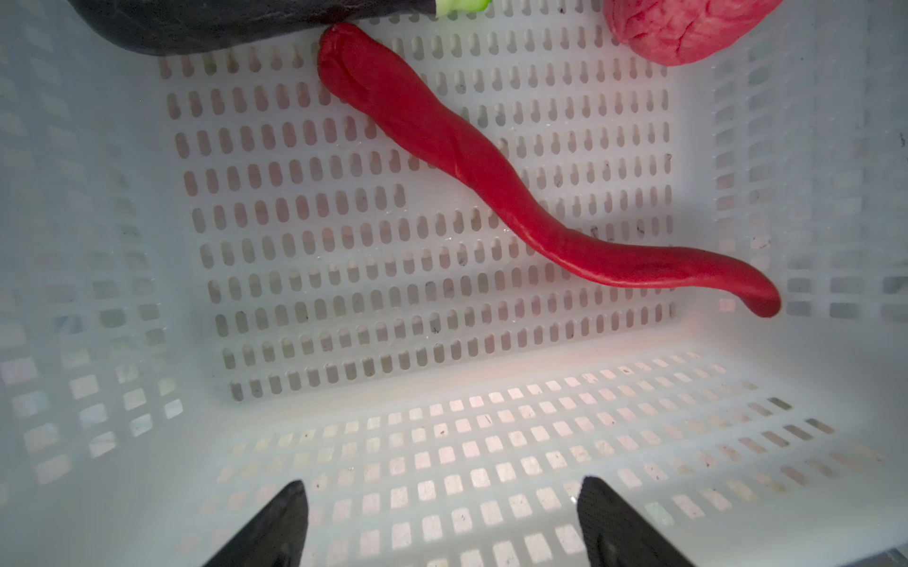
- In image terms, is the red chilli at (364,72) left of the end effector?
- Yes.
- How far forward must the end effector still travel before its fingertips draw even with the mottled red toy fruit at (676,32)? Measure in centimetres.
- 12.5 cm along the approach axis.
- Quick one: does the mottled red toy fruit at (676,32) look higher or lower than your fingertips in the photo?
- In the photo, the mottled red toy fruit at (676,32) appears higher than the fingertips.
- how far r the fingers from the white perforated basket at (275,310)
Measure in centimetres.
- I estimate 13.3 cm.
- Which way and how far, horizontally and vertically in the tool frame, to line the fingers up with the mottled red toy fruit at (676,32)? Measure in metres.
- The gripper should go 0.112 m to the right and 0.130 m up.
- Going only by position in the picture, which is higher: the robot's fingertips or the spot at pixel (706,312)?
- In the picture, the spot at pixel (706,312) appears higher than the robot's fingertips.
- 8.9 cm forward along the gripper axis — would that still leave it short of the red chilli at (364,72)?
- Yes.
